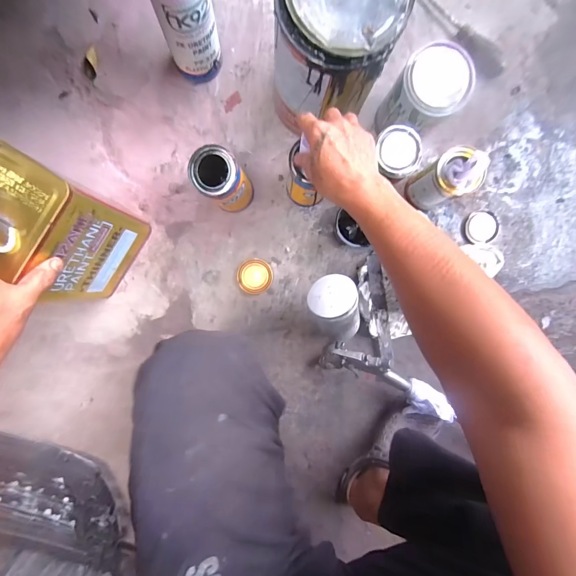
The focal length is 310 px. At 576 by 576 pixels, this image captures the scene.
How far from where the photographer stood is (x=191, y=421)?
314 millimetres

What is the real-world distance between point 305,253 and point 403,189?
22.1 centimetres

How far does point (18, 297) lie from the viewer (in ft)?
1.090

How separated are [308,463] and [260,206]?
518 millimetres

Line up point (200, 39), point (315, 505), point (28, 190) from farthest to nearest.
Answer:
point (315, 505)
point (200, 39)
point (28, 190)

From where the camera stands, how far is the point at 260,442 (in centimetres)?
35.3

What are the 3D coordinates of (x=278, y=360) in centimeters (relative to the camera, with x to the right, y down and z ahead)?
(-2.0, 14.4, 61.1)

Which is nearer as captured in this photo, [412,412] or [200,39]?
[200,39]

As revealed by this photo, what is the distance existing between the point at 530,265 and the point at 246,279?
1.791 feet

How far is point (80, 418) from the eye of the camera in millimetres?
602

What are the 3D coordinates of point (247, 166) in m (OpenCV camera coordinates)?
(-0.076, -0.225, 0.591)

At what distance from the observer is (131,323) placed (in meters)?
0.588

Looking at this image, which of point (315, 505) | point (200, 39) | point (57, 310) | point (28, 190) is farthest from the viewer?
point (315, 505)

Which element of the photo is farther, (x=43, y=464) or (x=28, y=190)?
(x=43, y=464)

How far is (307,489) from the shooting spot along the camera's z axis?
63.1 centimetres

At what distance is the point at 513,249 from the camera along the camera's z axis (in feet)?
2.010

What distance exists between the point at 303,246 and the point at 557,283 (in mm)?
494

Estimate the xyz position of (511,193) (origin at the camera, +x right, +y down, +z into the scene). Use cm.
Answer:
(42.6, -17.9, 61.3)

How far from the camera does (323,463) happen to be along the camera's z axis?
628 millimetres

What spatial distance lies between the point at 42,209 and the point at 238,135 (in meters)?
0.359

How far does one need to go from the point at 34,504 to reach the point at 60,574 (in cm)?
13.5

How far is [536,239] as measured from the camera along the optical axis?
0.616 m

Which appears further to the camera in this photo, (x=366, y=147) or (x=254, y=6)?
(x=254, y=6)
